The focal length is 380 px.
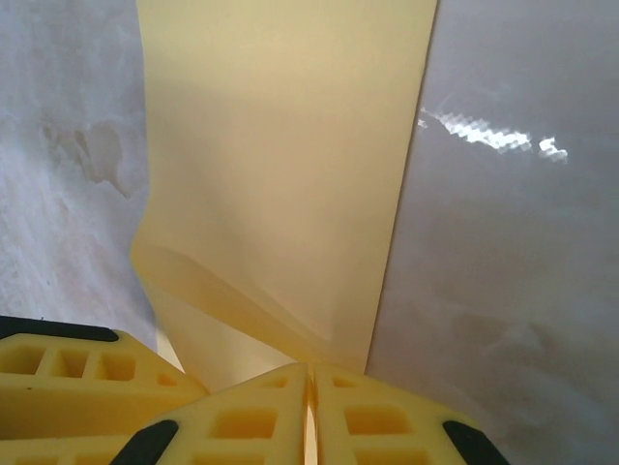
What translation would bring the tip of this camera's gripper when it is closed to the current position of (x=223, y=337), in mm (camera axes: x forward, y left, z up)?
(36, 30, 1)

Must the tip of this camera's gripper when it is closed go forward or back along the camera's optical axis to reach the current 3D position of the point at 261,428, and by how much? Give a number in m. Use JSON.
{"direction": "back", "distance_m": 0.023}

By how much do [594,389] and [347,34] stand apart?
0.082 metres

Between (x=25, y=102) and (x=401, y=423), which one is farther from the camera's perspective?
(x=25, y=102)

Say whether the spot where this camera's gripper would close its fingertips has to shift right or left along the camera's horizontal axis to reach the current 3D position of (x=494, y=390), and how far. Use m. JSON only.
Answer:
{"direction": "right", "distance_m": 0.037}

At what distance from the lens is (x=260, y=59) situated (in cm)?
9.4

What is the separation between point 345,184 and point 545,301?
0.150 feet

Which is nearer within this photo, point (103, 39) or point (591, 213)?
point (591, 213)

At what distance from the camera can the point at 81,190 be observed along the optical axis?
0.565 ft

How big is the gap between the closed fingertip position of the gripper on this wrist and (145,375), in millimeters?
51

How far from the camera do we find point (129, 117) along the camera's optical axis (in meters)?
0.135

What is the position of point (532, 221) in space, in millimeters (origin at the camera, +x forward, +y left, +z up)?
(66, -39, 3)

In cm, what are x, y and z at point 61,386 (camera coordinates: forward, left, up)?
(9.5, 6.3, -3.8)

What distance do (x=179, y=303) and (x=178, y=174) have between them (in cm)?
4.9

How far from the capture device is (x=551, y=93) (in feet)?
0.198

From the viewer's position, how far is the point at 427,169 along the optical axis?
75 millimetres

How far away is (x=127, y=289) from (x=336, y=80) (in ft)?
0.434

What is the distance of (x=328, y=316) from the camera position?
0.099m

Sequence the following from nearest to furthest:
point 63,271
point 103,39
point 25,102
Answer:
point 103,39 → point 25,102 → point 63,271

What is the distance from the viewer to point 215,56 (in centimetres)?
10.3

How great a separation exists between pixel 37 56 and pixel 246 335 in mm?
159

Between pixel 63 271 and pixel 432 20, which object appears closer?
pixel 432 20

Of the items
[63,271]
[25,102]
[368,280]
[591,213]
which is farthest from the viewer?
[63,271]

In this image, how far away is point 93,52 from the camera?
0.140m

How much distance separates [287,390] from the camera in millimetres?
74

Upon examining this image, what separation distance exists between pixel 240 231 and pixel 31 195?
6.79 inches

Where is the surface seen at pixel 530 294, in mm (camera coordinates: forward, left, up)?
(69, -40, -10)
